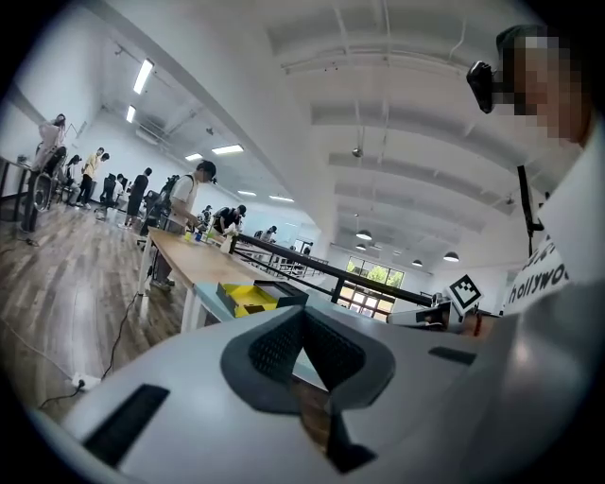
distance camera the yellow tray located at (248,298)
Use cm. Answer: It's about 61.9cm away.
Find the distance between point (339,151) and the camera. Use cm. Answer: Depth: 325.3cm.
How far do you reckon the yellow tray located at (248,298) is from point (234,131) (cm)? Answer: I'd say 181.4cm.
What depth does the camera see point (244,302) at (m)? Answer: Roughly 0.570m.
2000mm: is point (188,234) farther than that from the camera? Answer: Nope
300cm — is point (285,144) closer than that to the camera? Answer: Yep
